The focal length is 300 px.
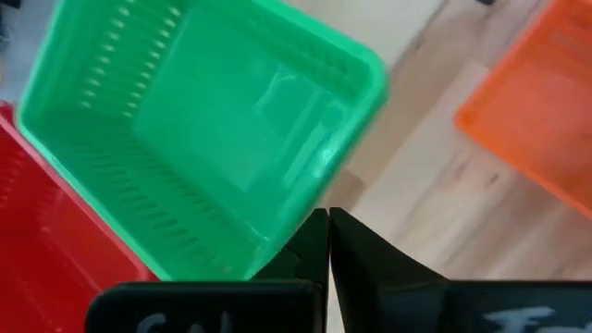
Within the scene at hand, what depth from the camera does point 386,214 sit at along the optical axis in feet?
1.030

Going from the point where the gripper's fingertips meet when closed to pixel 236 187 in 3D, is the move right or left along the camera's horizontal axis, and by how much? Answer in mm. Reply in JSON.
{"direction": "left", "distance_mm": 58}

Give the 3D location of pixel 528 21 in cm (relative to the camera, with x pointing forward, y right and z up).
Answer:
(25.9, 20.1, 12.9)

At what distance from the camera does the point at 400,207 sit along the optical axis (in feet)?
1.010

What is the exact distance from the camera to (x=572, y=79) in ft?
0.813

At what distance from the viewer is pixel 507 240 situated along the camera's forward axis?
27.2 cm

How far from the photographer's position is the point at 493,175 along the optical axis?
0.273m

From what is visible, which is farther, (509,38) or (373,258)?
(509,38)

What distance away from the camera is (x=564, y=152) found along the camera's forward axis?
0.827 feet

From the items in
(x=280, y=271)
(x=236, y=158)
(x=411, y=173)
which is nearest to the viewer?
(x=280, y=271)

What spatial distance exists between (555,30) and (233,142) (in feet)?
0.929

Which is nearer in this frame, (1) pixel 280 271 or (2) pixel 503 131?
(1) pixel 280 271

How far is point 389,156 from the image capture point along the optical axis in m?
0.309

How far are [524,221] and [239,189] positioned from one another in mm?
253

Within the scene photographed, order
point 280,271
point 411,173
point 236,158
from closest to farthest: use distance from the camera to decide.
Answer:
point 280,271, point 236,158, point 411,173

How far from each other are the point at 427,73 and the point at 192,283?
12.18 inches

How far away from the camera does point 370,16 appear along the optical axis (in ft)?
1.013

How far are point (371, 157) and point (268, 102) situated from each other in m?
0.142

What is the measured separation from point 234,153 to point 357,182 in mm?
147

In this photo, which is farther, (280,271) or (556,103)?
(556,103)

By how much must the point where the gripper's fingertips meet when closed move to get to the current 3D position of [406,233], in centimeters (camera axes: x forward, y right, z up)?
(19.7, 10.1, -4.7)

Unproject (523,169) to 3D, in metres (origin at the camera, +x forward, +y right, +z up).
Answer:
(0.263, 0.199, 0.000)

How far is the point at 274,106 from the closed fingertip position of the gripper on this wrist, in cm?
13.1

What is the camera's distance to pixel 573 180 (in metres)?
0.250

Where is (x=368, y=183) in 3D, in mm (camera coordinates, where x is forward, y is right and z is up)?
(319, 74, -15)

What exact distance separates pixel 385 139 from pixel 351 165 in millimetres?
45

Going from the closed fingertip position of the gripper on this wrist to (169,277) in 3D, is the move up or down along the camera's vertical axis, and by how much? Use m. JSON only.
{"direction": "down", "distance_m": 0.042}
